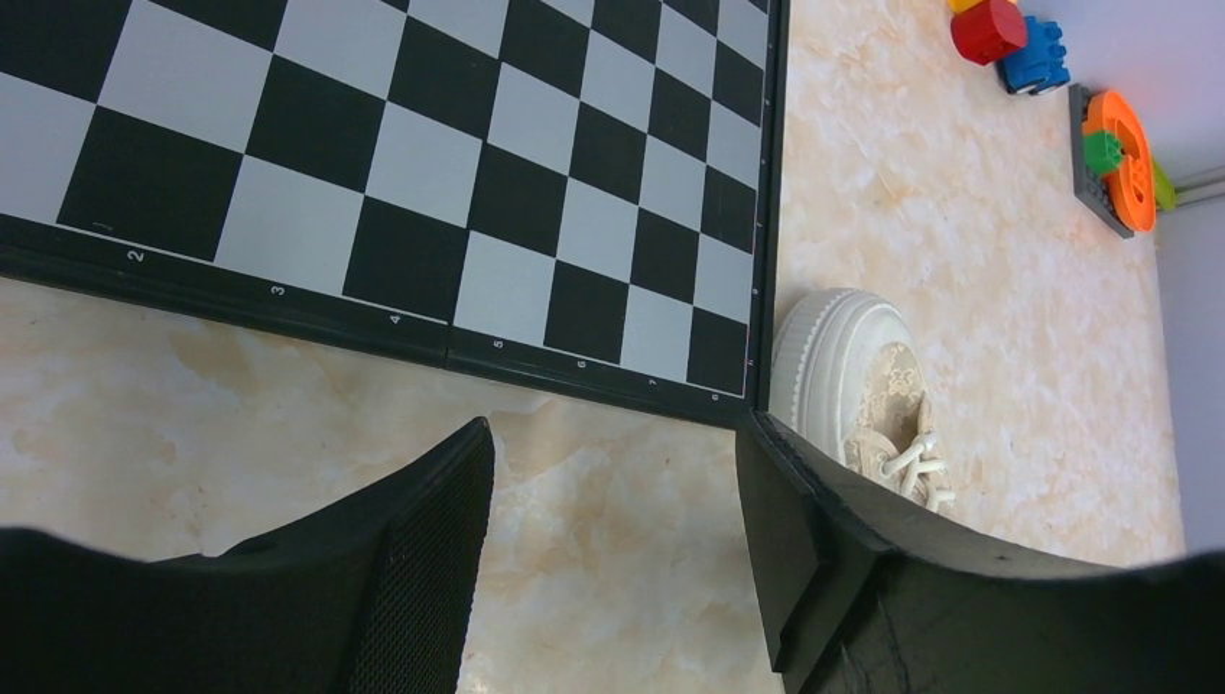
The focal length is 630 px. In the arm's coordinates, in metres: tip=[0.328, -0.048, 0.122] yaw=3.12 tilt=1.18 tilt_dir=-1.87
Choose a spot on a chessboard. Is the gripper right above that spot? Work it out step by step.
Chessboard: pixel (448, 184)
Spot straight below the gripper: (463, 451)
Offset right in the image ≈ -0.021 m
Offset up in the image ≈ 0.092 m
Image right, in the arm's axes = (cos(yaw), sin(yaw)) = (cos(3.12), sin(3.12)) = (-1.000, 0.022)
Image up, in the arm's axes = (-sin(yaw), cos(yaw)) = (-0.022, -1.000)
Move = offset right × image right + offset up × image up = -0.021 × (-1.000, 0.022) + 0.092 × (-0.022, -1.000) = (0.019, -0.092) m
New position = tip + move = (0.328, -0.048) + (0.019, -0.092) = (0.347, -0.140) m
Length of the move = √(0.019² + (-0.092)²) = 0.094 m
Lined up (within 0.02 m)? 0.094 ≥ 0.02, so no
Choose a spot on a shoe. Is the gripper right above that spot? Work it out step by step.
Shoe: pixel (848, 386)
Spot straight below the gripper: (463, 451)
Offset right in the image ≈ 0.165 m
Offset up in the image ≈ 0.034 m
Image right, in the arm's axes = (cos(yaw), sin(yaw)) = (cos(3.12), sin(3.12)) = (-1.000, 0.022)
Image up, in the arm's axes = (-sin(yaw), cos(yaw)) = (-0.022, -1.000)
Move = offset right × image right + offset up × image up = 0.165 × (-1.000, 0.022) + 0.034 × (-0.022, -1.000) = (-0.166, -0.030) m
New position = tip + move = (0.328, -0.048) + (-0.166, -0.030) = (0.162, -0.078) m
Length of the move = √((-0.166)² + (-0.030)²) = 0.169 m
Lined up (within 0.02 m)? 0.169 ≥ 0.02, so no
